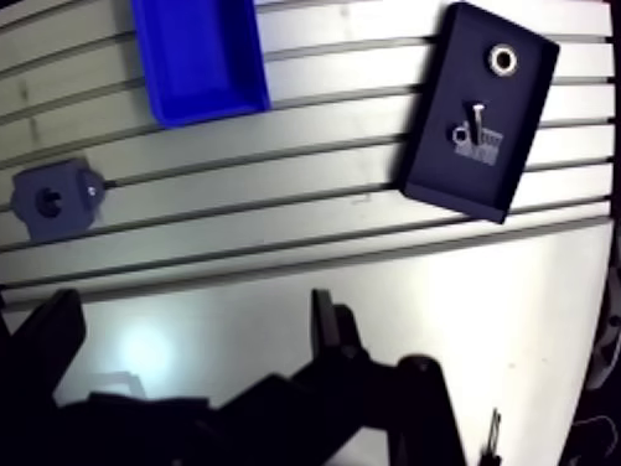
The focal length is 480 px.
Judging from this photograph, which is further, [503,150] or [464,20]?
[503,150]

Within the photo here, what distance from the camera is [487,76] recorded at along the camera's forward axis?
18.06 inches

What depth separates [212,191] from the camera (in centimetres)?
48.7

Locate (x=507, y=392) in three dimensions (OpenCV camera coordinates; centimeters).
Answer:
(28.4, 22.4, 61.0)

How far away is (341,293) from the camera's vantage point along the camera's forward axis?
53.0cm

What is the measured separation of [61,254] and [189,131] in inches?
8.38

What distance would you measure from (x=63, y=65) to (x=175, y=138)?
0.147m

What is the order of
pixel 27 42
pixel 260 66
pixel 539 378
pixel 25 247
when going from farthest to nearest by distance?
pixel 539 378 → pixel 25 247 → pixel 27 42 → pixel 260 66

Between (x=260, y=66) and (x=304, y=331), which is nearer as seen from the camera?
(x=260, y=66)

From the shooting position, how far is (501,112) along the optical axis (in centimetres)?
47.3

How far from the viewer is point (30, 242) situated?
1.623 feet

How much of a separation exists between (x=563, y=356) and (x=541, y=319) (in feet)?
0.297

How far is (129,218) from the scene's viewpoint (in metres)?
0.490

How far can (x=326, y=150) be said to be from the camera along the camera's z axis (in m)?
0.485

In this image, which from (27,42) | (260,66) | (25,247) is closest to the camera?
(260,66)

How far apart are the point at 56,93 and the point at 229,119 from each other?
190 mm

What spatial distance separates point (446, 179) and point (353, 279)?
15.0 centimetres

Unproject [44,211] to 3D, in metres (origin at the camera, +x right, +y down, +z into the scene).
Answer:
(-0.287, -0.025, 0.457)

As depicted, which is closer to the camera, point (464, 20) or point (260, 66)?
point (260, 66)

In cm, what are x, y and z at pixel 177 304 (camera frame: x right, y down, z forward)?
(-14.9, 8.1, 52.0)

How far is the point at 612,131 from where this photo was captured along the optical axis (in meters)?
0.496

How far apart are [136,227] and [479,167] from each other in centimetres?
38.0

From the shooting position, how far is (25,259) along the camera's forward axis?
0.496 metres
